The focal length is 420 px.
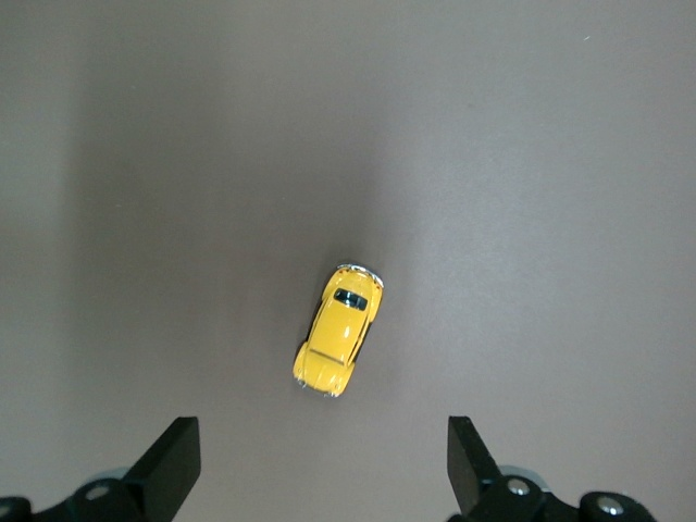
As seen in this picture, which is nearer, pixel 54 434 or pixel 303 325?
pixel 303 325

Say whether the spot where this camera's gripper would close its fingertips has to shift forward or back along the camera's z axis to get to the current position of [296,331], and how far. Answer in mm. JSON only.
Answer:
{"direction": "forward", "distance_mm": 200}

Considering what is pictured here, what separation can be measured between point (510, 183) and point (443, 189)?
0.052 metres

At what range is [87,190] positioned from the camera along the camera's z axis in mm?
374

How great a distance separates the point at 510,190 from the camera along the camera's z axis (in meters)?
0.330

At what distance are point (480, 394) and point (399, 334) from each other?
0.083 meters

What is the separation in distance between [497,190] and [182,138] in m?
0.265

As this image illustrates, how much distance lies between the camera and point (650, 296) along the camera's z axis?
32.5cm

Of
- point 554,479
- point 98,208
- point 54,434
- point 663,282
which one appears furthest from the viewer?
point 54,434

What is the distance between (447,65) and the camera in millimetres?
326

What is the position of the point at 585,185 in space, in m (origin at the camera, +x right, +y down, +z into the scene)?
(0.180, -0.062, 0.322)

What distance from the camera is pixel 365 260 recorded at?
351 millimetres

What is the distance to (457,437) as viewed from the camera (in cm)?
13.4

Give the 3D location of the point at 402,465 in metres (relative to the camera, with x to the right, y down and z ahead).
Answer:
(0.045, 0.174, 0.365)

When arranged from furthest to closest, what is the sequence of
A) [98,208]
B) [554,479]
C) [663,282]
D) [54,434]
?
[54,434]
[98,208]
[554,479]
[663,282]

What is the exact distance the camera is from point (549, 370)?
0.340 m

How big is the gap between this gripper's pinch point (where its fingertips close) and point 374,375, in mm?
201

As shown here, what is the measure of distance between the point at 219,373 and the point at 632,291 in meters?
0.350

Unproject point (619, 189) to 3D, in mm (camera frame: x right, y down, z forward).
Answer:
(205, -58, 320)

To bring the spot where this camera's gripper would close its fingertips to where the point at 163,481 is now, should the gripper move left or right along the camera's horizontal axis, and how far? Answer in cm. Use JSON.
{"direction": "left", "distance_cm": 4.4}

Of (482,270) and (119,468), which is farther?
(119,468)

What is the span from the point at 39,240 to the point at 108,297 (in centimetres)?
8.3

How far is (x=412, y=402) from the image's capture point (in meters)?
0.358

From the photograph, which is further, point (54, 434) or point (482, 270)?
point (54, 434)

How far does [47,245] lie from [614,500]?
451 mm

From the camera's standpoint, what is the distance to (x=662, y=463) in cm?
33.6

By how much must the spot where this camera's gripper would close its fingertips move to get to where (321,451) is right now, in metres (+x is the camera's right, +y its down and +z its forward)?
(-0.016, 0.103, 0.208)
